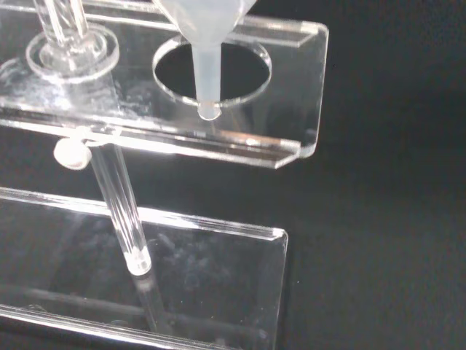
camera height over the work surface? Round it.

28cm

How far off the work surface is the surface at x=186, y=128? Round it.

18cm

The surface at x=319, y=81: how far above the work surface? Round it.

18cm

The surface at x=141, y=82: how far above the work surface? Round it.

18cm

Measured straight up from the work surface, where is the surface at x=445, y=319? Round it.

0cm

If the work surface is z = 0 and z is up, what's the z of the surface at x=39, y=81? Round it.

18cm

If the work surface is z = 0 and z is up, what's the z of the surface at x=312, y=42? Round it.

18cm

